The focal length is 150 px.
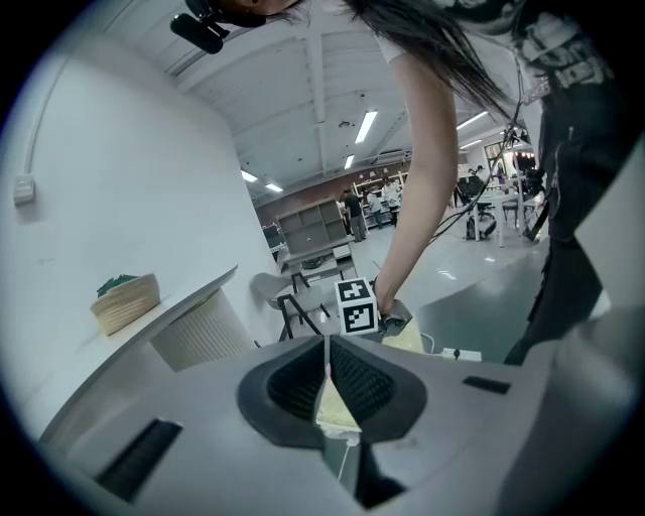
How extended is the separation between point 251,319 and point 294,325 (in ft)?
2.51

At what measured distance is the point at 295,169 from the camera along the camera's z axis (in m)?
4.21

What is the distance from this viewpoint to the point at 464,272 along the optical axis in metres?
1.58

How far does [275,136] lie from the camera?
7.623 feet

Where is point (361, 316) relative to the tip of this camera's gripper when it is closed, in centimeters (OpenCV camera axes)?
(5.8, 4.7, 13.9)

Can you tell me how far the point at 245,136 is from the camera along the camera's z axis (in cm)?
200.1

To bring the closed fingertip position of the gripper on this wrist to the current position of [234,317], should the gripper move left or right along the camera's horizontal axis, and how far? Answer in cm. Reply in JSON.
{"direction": "left", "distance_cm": 30.9}

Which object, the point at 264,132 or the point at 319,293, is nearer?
the point at 319,293

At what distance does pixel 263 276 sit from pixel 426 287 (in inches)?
73.58

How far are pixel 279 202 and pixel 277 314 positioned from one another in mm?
3942

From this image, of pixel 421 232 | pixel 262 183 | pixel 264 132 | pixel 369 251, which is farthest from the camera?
pixel 262 183

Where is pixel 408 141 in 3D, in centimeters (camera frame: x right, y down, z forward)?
(272.1, -374.2, 375.6)

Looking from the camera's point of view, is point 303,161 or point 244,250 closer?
point 244,250

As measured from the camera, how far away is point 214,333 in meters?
0.34

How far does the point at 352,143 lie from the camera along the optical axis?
349.4cm

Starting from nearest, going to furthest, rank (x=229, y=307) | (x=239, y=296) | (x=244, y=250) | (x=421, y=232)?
(x=421, y=232) < (x=229, y=307) < (x=239, y=296) < (x=244, y=250)

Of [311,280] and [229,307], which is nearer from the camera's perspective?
[229,307]

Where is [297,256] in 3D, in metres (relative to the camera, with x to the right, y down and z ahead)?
(-0.344, -0.030, 2.040)

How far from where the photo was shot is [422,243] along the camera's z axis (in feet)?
0.75

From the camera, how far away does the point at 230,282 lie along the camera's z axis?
106.9 centimetres

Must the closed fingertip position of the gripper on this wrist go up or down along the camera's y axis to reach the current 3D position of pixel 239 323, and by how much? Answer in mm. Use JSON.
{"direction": "down", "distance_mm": 177}

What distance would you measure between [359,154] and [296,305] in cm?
499.6

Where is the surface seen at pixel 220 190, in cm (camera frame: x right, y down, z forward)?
(-96.9, -64.0, 120.4)

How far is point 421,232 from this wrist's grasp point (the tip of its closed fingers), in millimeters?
212

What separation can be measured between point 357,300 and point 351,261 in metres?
1.77

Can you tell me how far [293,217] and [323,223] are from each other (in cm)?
43.4

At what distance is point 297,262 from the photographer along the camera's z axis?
2032mm
